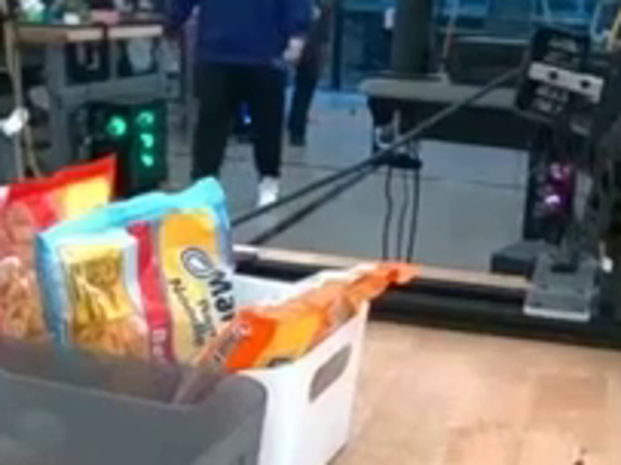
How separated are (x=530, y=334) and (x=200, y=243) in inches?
12.73

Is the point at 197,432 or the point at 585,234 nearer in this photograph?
the point at 197,432

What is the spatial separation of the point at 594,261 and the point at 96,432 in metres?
0.503

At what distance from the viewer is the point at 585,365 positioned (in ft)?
2.255

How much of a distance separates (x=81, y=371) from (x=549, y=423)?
28.5 cm

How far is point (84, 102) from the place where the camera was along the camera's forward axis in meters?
5.003

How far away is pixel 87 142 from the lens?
503.0cm

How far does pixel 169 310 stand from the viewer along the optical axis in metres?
0.499

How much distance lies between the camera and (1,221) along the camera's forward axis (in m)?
0.531

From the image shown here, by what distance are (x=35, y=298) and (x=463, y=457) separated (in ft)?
0.806

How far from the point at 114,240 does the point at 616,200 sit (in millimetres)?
383

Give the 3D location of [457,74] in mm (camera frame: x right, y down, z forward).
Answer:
(179, -188, 1211)

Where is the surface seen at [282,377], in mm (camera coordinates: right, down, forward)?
(-12, 67, 452)

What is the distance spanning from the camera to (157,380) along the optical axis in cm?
44.5

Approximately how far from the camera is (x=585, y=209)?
0.744m

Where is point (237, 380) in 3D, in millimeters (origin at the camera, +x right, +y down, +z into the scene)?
(-31, 65, 430)

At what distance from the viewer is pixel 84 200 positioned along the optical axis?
0.578 metres

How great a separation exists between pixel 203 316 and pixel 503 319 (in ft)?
1.022

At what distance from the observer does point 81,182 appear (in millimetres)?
581
